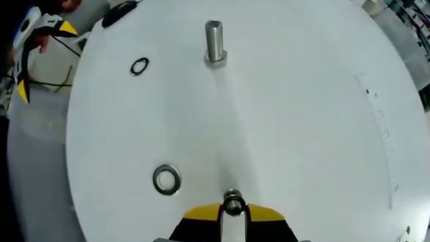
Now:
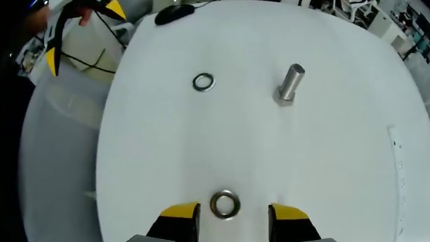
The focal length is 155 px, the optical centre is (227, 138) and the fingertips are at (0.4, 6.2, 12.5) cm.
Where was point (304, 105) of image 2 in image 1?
[243, 64]
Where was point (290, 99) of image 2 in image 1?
[221, 59]
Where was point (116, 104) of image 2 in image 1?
[76, 112]
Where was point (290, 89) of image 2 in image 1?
[216, 47]
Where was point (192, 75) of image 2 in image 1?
[131, 64]
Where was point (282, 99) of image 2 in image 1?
[212, 61]
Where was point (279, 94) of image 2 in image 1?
[208, 57]
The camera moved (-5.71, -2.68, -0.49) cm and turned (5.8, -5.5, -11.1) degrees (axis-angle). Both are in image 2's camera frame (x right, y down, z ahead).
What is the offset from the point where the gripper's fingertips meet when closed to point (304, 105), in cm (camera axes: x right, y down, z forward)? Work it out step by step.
Same point in image 1: (243, 64)
Lens distortion: too large to triangulate
Depth ≈ 20.5 cm
Right of the camera ≈ 11.4 cm
Down from the camera ≈ -4.9 cm
From the fingertips = (right, down, depth) - fingertips = (11.4, -4.9, 20.5) - (0.4, 6.2, 12.5) = (11.0, -11.1, 8.0) cm
Would the fingertips close on that exact spot? no
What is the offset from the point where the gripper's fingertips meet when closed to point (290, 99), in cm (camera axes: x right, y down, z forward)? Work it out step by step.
Same point in image 1: (221, 59)
Lens distortion: too large to triangulate
Depth ≈ 19.4 cm
Right of the camera ≈ 8.5 cm
Down from the camera ≈ -5.2 cm
From the fingertips = (right, down, depth) - fingertips = (8.5, -5.2, 19.4) - (0.4, 6.2, 12.5) = (8.1, -11.4, 6.9) cm
Would the fingertips close on that exact spot? no
